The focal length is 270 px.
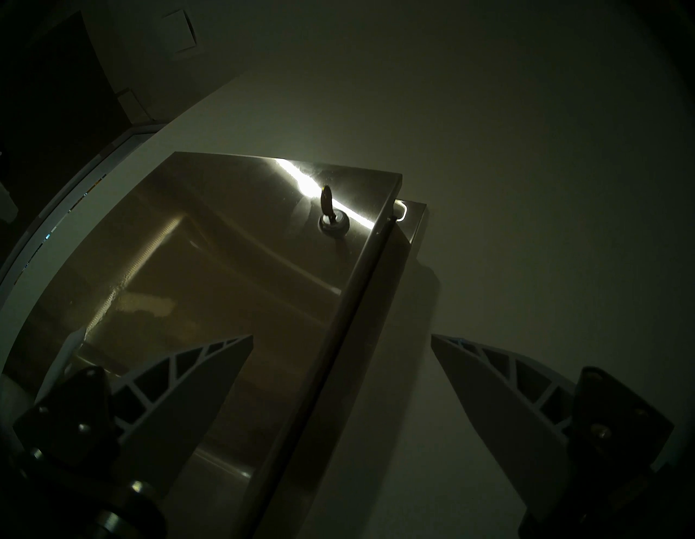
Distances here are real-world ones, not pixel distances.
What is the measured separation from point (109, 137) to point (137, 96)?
342mm

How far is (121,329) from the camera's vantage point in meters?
0.169

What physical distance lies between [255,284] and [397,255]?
130mm

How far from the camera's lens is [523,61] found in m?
0.511

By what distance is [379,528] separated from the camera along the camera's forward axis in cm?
13.0

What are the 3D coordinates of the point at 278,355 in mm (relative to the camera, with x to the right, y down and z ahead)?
(-36, 49, 145)

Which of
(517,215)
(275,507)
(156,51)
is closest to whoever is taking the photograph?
(275,507)

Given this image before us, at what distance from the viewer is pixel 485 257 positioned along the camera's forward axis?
228mm

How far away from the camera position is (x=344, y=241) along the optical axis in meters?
0.187

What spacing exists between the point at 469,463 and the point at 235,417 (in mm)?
142

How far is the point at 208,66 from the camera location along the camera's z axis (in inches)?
51.39

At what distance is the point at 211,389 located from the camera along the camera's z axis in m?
0.080

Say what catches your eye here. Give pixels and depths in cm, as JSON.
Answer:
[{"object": "key", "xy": [326, 201], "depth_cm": 18.1}]

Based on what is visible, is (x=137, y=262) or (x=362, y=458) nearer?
(x=362, y=458)

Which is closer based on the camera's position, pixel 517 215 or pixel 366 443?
pixel 366 443

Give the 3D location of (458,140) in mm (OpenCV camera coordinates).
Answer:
(158, -173, 342)

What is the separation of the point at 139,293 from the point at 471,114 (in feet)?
1.580

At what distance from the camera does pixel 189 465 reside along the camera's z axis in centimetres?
11.5
